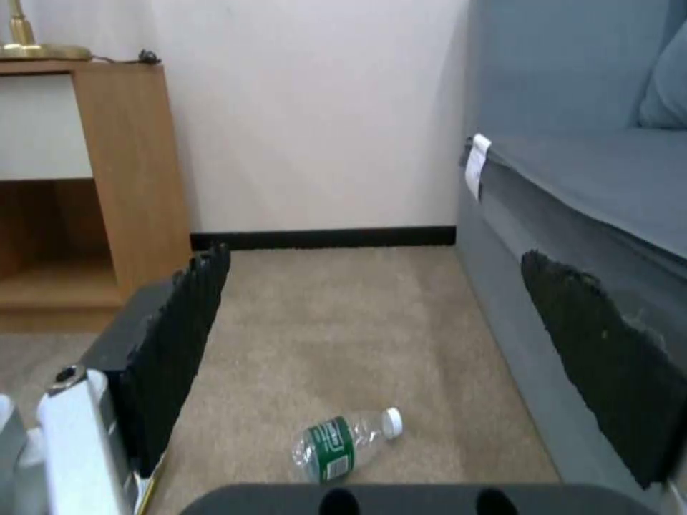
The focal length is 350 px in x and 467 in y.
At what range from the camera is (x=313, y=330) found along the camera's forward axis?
80.7 centimetres

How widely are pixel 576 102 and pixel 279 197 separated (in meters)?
0.823

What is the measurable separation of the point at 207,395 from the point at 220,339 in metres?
0.150

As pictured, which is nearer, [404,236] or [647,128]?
[647,128]

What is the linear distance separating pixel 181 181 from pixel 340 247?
0.510 metres

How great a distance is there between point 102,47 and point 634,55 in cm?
139.2

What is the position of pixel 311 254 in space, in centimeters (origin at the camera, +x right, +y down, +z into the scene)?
(-10.3, -0.6, 112.0)

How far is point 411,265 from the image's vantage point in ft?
3.394

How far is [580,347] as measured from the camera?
92mm

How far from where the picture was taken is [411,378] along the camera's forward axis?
2.207 feet

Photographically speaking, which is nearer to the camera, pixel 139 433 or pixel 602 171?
pixel 139 433

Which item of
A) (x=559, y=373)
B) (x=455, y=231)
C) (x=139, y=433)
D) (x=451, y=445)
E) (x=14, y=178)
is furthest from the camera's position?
(x=455, y=231)

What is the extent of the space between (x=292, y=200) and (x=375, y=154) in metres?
0.285

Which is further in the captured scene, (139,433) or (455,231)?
(455,231)

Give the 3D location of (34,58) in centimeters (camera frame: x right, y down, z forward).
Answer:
(-62.7, -30.2, 70.5)

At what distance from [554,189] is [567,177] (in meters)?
0.042

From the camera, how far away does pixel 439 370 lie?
0.689 m

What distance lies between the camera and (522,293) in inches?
22.14

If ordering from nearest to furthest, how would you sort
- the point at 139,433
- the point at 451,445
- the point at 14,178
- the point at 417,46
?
the point at 139,433 → the point at 451,445 → the point at 14,178 → the point at 417,46

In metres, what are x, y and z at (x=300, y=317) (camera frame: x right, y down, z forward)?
(-0.105, 0.111, 0.845)

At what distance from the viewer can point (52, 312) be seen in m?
0.811

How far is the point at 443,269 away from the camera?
1011mm

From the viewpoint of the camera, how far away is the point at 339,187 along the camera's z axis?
1102mm
